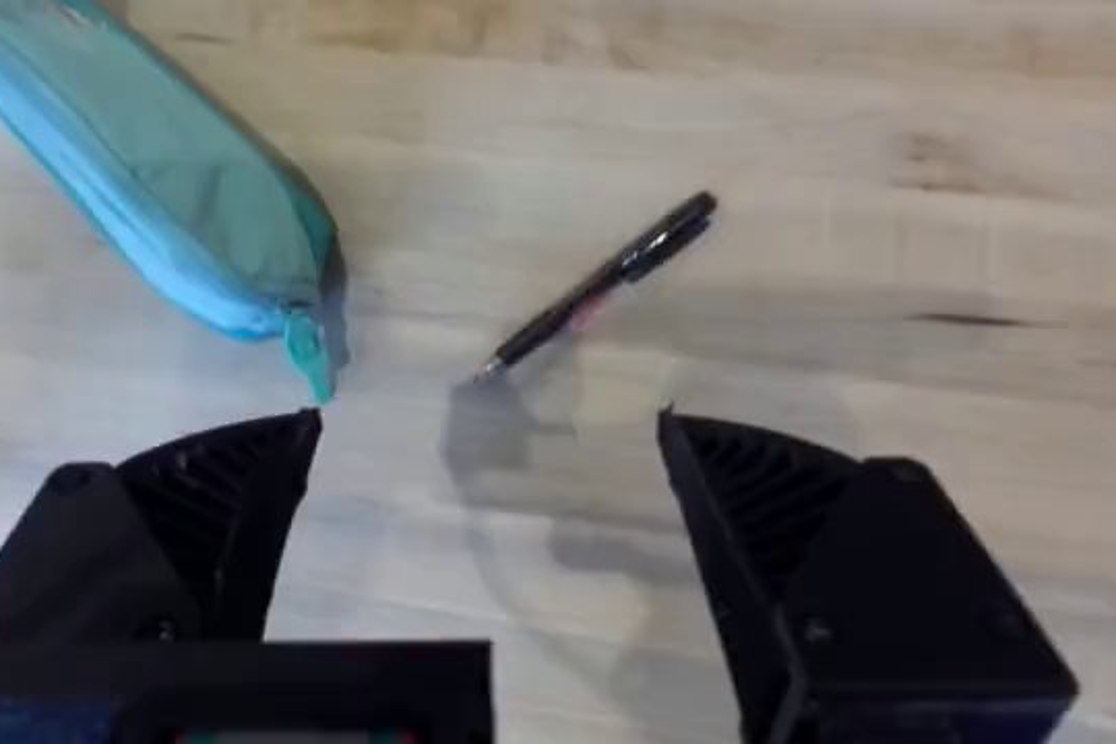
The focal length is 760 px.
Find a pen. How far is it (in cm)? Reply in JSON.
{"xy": [608, 280], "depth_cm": 36.5}
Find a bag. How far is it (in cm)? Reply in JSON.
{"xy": [143, 168], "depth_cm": 30.9}
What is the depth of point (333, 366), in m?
0.39
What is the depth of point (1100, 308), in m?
0.34
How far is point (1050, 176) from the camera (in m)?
0.34
